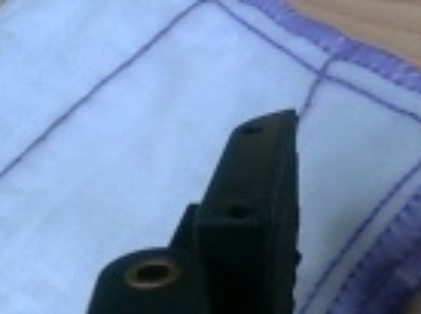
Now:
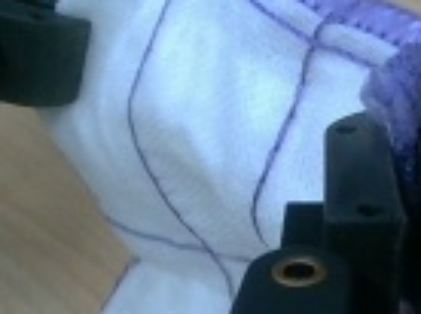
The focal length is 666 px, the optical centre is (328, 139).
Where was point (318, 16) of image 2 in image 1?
moved
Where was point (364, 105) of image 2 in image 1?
moved
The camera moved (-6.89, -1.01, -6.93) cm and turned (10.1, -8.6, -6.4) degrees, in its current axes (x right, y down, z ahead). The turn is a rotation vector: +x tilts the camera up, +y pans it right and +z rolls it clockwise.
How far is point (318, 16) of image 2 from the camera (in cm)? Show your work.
Match in image 1: it moved, so can't triangulate
Estimated depth ≈ 12.1 cm
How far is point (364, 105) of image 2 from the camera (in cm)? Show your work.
Match in image 1: it moved, so can't triangulate
Estimated depth ≈ 10.7 cm
